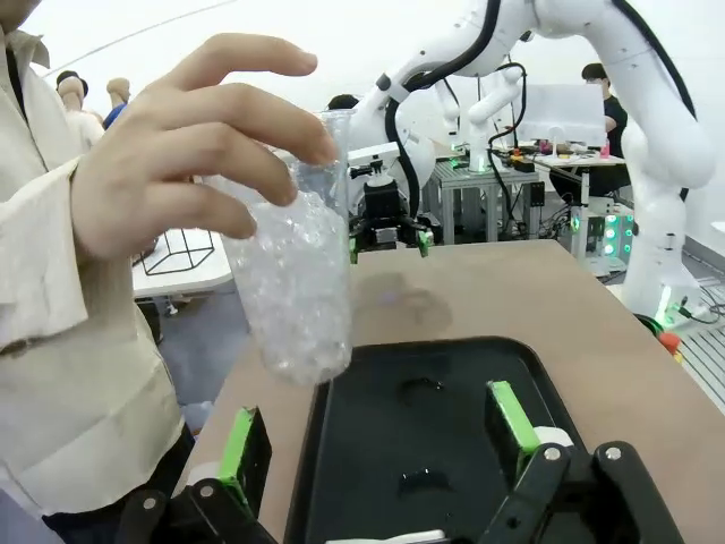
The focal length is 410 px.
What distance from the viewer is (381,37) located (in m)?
3.336

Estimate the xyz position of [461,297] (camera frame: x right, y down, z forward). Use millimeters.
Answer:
(144, 5, 651)

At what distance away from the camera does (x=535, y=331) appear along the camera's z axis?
540mm

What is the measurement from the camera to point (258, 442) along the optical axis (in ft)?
0.428

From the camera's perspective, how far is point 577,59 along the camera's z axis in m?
3.166

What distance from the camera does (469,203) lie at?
273.9 cm

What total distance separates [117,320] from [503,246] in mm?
728

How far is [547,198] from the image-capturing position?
9.054 ft

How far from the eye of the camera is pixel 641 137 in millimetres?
598

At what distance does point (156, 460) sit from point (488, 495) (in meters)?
0.386

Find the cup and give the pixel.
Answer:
(297, 283)

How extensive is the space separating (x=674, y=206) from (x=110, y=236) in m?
0.830

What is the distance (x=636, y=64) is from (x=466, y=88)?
2.783 meters

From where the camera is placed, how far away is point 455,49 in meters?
0.566

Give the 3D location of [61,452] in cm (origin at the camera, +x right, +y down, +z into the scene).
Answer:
(-32.2, 16.4, 31.3)

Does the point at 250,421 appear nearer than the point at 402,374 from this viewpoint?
Yes

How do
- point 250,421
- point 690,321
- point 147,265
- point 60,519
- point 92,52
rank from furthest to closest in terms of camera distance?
point 92,52
point 147,265
point 690,321
point 60,519
point 250,421

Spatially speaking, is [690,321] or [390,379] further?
[690,321]
